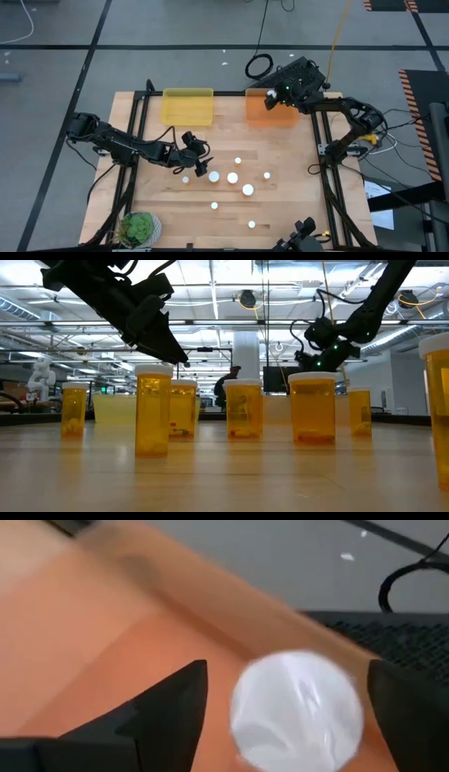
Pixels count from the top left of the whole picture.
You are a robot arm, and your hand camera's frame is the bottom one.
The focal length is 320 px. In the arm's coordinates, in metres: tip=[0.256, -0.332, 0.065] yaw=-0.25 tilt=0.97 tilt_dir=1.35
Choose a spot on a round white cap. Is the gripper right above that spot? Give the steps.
Round white cap: at (297, 719)
Where the gripper would land: (286, 676)
Gap right in the image ≈ 0.003 m
Gap up in the image ≈ -0.016 m
Image right, in the arm's axes = (cos(yaw), sin(yaw)) = (cos(-0.25), sin(-0.25)) = (0.969, -0.247)
Image up, in the arm's axes = (-sin(yaw), cos(yaw)) = (0.247, 0.969)
Move = gap right · image right + gap up · image up = 0.003 · (0.969, -0.247) + (-0.016) · (0.247, 0.969) = (-0.001, -0.016) m
New position = tip + move = (0.256, -0.332) + (-0.001, -0.016) = (0.255, -0.348) m
Length of the move = √((-0.001)² + (-0.016)²) = 0.016 m
Lined up (within 0.02 m)? 0.016 < 0.02, so yes
